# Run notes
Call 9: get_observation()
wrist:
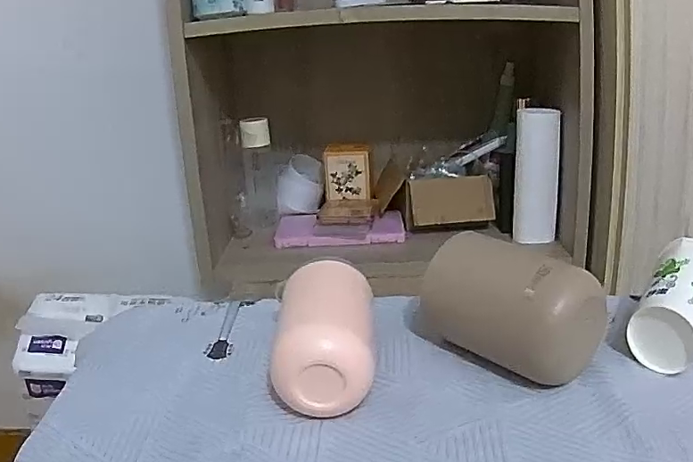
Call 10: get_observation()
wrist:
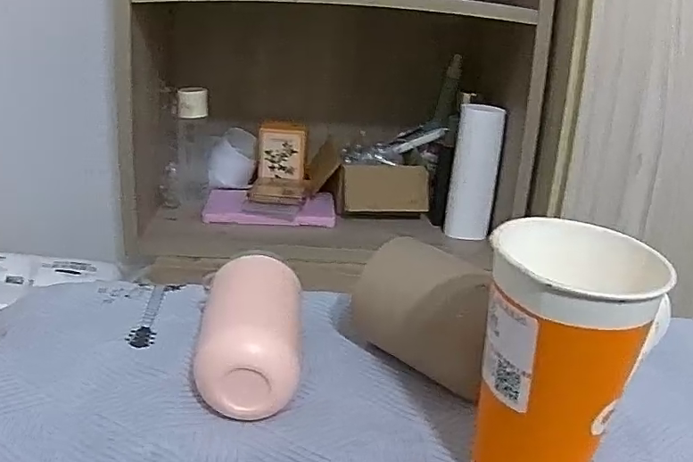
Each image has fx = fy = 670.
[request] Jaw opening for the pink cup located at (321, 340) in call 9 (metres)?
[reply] 0.057 m
